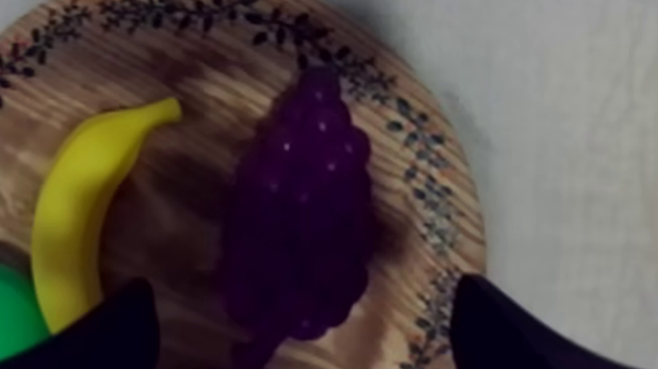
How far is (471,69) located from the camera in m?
0.24

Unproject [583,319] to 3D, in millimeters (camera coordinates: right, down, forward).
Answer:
(144, 76, 259)

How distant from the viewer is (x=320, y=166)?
194 millimetres

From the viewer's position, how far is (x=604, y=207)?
254mm

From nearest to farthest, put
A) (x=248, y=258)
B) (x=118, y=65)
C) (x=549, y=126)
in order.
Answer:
(x=248, y=258), (x=118, y=65), (x=549, y=126)

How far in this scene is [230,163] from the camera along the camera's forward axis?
0.23 m

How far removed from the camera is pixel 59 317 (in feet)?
0.64

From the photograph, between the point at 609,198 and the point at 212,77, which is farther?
the point at 609,198

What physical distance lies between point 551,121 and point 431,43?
7.5cm

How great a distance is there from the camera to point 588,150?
0.822ft

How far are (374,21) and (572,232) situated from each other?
151 millimetres

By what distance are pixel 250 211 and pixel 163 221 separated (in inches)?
2.41

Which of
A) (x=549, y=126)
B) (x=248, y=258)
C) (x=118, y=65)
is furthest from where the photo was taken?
(x=549, y=126)

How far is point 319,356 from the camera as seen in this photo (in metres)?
0.24

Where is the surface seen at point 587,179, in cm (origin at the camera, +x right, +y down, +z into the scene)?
(13.8, -0.2, 25.2)

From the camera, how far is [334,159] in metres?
0.20

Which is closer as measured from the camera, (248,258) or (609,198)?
(248,258)

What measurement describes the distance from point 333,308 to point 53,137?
0.504ft

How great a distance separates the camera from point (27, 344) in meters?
0.19

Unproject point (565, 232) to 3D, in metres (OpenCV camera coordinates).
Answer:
(0.126, 0.026, 0.253)

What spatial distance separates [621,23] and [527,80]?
2.95 inches

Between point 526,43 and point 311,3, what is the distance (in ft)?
0.36

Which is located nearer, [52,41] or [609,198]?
[52,41]
